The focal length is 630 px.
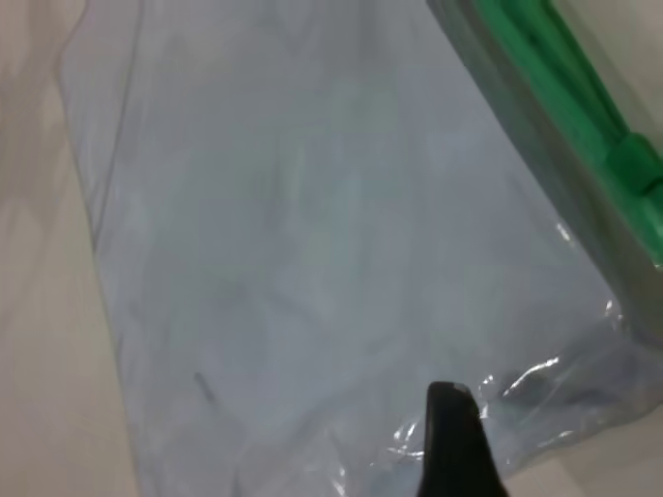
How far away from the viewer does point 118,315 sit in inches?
11.54

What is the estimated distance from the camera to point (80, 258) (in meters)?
0.318

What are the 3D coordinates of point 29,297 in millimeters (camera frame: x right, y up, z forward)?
(-165, -25, 354)

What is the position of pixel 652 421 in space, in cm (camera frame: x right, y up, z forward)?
(7.5, -3.9, 14.6)

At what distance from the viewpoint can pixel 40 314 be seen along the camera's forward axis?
1.132ft

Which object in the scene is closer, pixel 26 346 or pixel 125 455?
pixel 125 455

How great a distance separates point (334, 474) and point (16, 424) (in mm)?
237

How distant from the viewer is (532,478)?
0.164 m

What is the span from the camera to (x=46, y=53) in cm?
34.6

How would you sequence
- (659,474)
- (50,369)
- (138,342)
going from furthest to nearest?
(50,369) → (138,342) → (659,474)

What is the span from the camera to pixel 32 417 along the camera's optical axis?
0.348 meters

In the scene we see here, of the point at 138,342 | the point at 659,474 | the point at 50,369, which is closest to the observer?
the point at 659,474

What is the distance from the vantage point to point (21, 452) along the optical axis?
1.164ft

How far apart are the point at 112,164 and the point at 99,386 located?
0.348ft

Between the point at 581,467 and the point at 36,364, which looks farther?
the point at 36,364

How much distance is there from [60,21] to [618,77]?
0.953 ft

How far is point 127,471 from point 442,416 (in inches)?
8.57

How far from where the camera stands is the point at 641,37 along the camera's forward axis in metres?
0.148

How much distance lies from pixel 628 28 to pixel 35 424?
1.098ft

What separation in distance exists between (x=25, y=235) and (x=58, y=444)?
118mm

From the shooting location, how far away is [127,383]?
287 millimetres

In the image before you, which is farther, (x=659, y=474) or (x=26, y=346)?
(x=26, y=346)

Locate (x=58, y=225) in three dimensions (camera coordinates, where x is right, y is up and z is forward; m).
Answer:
(-0.141, 0.015, 0.334)
